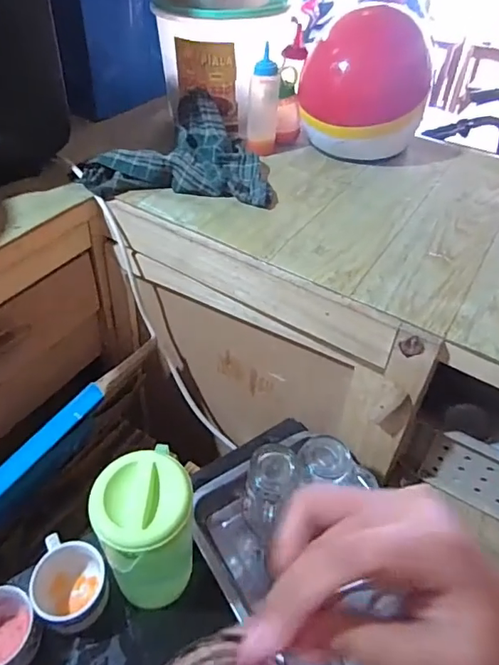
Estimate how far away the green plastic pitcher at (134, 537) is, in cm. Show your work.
Opposite edges: (143, 449), (143, 610)
Actual size ≈ 19.0 cm
Size in pixels = 610 - 449 = 161 px
Focal length ≈ 500 px
Depth = focal length * actual size / size in pixels = 500 * 19.0 / 161 = 59.0 cm
